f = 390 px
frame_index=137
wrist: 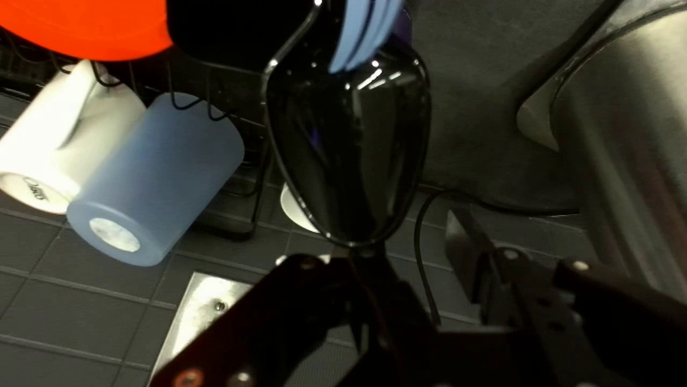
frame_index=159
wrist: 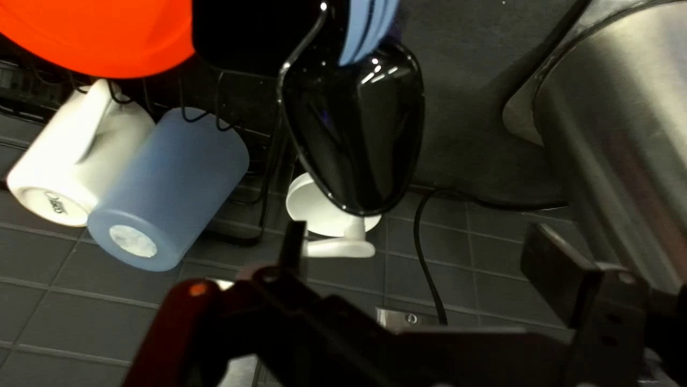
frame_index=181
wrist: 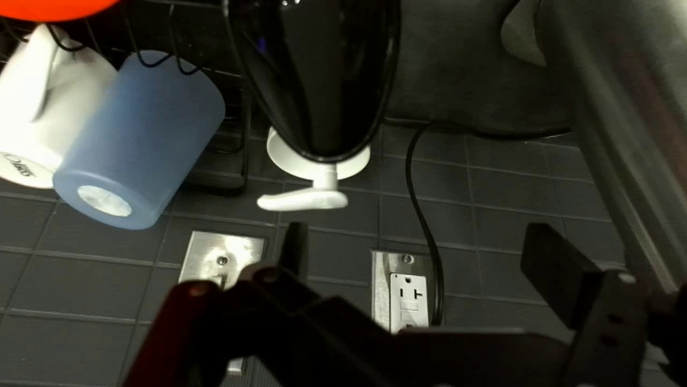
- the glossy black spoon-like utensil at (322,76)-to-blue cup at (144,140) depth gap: 0.17 m.
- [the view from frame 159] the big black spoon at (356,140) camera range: 0.14 m.
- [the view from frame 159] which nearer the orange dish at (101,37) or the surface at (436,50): The orange dish at (101,37).
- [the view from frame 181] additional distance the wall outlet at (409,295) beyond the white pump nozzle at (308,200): 0.18 m.
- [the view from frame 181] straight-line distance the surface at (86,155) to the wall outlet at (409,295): 0.27 m.
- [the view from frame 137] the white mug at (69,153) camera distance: 0.28 m.
